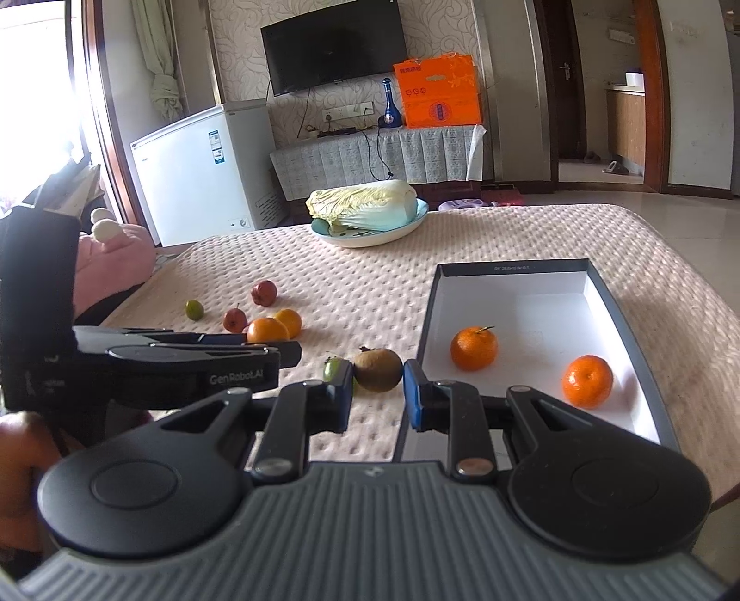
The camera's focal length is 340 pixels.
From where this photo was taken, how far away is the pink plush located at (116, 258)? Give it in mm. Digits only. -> 492
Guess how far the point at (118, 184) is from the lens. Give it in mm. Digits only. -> 1864
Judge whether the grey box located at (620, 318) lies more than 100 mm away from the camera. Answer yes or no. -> Yes
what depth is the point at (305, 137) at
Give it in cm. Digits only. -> 219.4
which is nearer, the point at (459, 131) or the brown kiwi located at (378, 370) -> brown kiwi located at (378, 370)
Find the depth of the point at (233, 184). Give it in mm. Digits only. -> 1785
